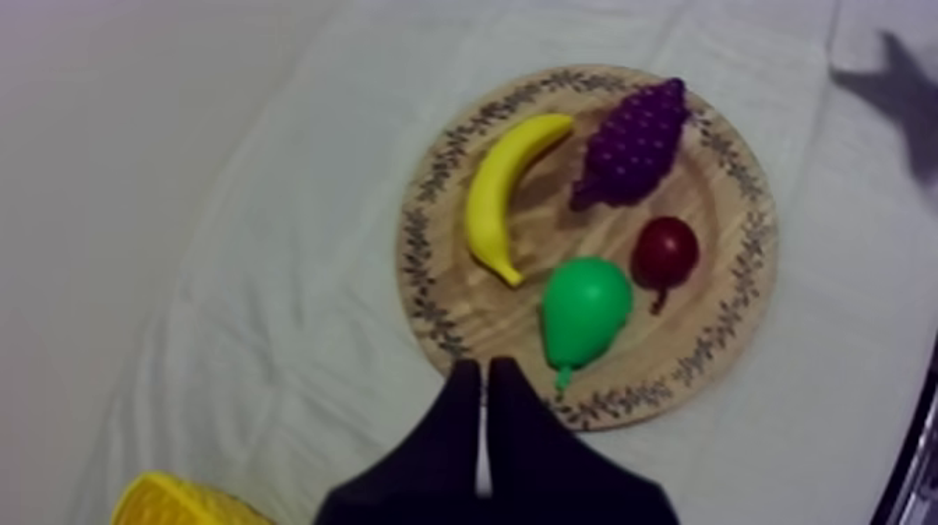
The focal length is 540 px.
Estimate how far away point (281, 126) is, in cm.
58.7
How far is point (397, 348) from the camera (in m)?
0.469
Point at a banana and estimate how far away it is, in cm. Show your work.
Pixel: (542, 130)
Endpoints: (485, 266), (534, 116)
Size in the image = √((534 - 485)² + (266 - 116)²) = 158 px
Real size ≈ 13.9 cm
Distance = focal length · real size / size in the image = 540 · 13.9 / 158 = 47.5 cm
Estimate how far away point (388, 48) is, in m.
0.579
